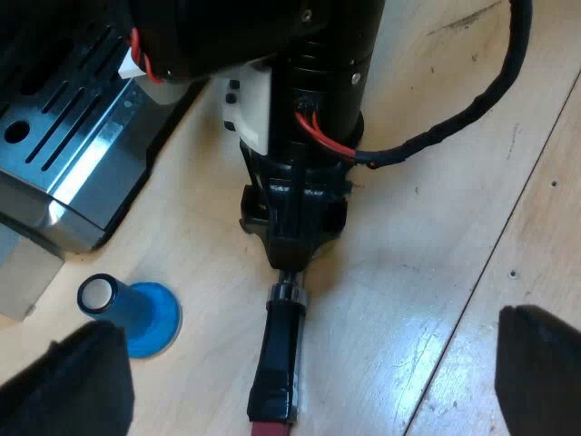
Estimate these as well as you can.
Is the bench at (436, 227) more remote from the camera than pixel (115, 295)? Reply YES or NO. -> YES
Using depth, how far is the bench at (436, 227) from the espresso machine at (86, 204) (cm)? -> That's roughly 23.5 centimetres.
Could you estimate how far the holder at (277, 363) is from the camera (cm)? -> The camera is 32.5 centimetres from the holder at (277, 363).
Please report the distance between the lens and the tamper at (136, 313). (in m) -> I'd estimate 0.334 metres.
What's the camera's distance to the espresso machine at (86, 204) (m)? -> About 0.372 metres.
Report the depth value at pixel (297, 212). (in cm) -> It's about 25.7 centimetres away.
